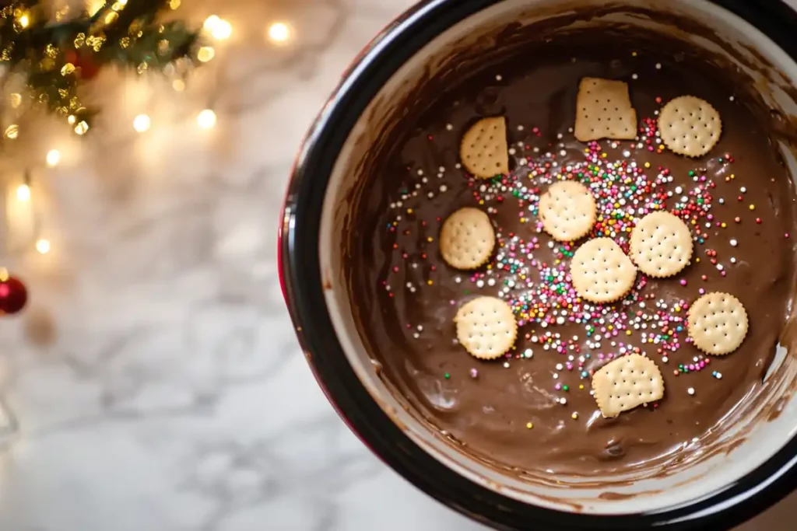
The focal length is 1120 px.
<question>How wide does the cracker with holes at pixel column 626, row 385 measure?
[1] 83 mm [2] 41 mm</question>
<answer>2</answer>
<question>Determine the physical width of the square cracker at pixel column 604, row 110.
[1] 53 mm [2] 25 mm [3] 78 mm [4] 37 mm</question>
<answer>4</answer>
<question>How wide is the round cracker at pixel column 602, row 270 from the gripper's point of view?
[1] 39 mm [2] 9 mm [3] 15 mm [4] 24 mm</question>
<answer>1</answer>
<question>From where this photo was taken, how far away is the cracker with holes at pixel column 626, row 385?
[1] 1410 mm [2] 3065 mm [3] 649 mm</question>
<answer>3</answer>
